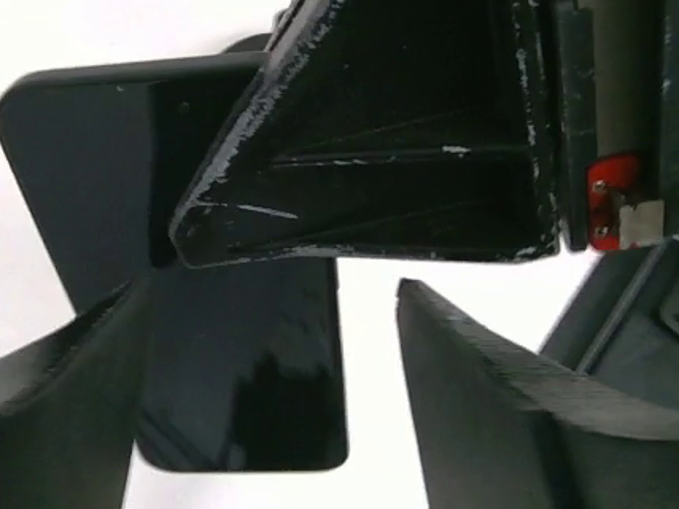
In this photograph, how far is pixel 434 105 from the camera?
10.8 cm

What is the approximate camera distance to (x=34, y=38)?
395mm

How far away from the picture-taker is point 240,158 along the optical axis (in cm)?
12.0

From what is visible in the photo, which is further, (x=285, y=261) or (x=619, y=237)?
(x=285, y=261)

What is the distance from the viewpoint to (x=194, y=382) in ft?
0.56

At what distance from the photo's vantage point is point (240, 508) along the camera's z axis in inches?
14.95

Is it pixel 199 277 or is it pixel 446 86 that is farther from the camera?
pixel 199 277

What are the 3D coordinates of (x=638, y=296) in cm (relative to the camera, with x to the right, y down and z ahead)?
(20.9, 2.9, 45.9)

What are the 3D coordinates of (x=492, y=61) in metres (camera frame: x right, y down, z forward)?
(0.025, -0.031, 0.102)

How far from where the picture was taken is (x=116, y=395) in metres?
0.12

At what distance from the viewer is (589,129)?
3.78 inches

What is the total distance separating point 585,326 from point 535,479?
1.326 ft

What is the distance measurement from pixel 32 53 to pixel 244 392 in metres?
0.33

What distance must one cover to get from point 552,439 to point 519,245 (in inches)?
2.21

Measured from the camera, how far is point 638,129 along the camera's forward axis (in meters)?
0.10

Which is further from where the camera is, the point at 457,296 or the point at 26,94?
the point at 457,296

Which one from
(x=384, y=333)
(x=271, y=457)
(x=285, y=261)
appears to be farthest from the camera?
(x=384, y=333)

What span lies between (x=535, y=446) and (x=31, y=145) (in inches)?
4.43

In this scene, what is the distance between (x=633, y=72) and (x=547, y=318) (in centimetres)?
37.3

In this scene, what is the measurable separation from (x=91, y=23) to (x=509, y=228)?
1.251ft

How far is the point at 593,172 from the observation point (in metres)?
0.10

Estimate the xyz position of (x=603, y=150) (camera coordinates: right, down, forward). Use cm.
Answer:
(4.0, -1.6, 9.8)

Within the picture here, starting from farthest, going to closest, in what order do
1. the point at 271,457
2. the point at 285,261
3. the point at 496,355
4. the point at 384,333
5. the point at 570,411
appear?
the point at 384,333 → the point at 271,457 → the point at 285,261 → the point at 496,355 → the point at 570,411
